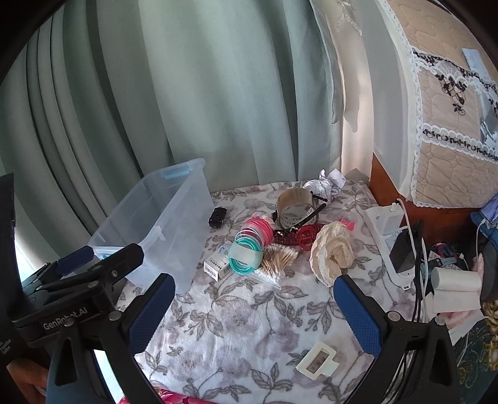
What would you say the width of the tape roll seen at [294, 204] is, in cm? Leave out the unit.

7.5

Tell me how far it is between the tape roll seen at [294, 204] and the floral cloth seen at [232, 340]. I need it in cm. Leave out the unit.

26.8

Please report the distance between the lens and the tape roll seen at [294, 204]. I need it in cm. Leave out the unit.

35.8

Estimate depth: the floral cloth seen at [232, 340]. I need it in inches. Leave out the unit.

10.3

